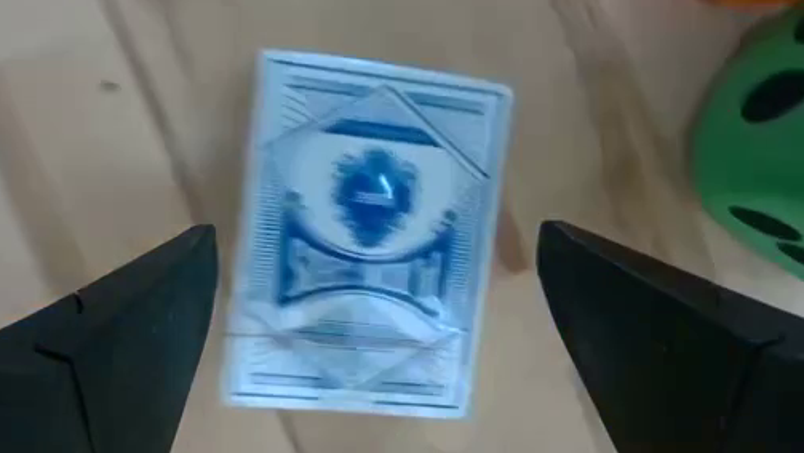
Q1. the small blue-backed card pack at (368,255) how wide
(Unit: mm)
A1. 64

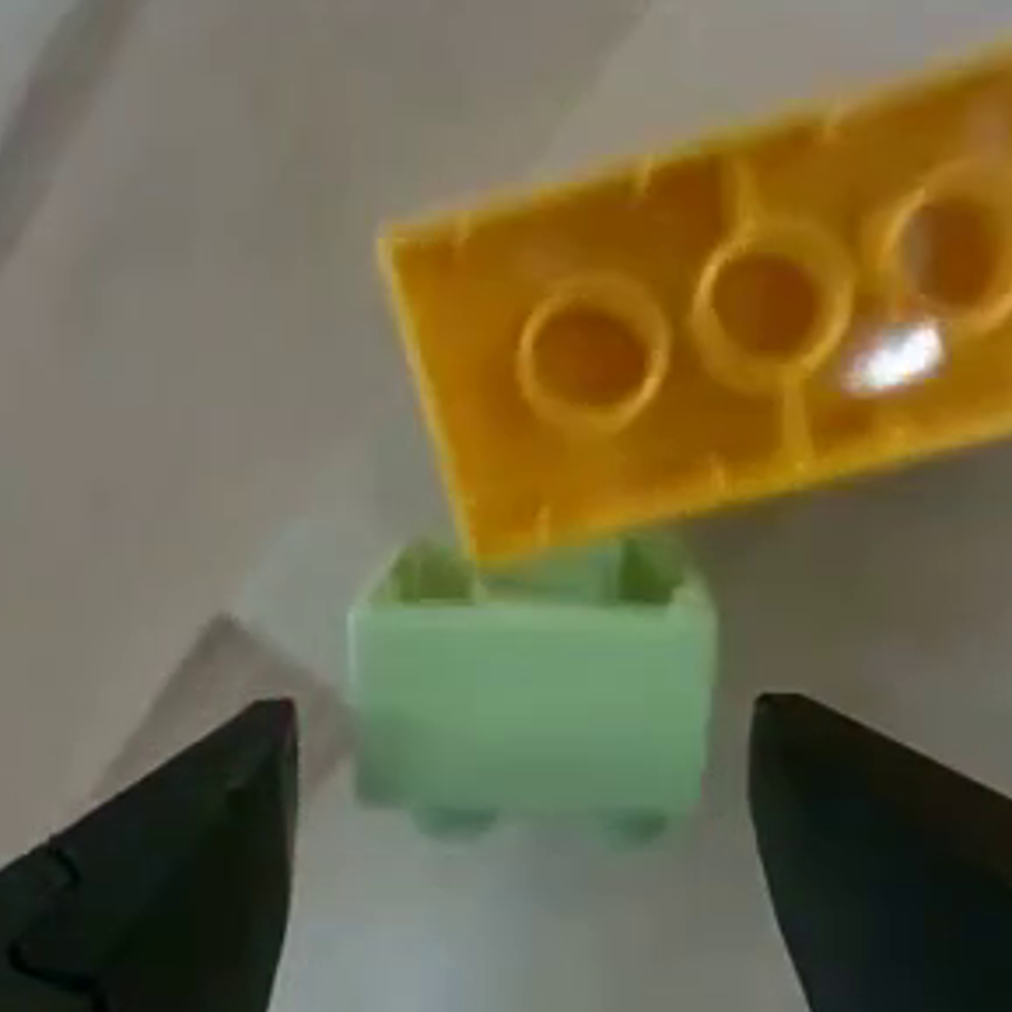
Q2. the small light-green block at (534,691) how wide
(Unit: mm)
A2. 32

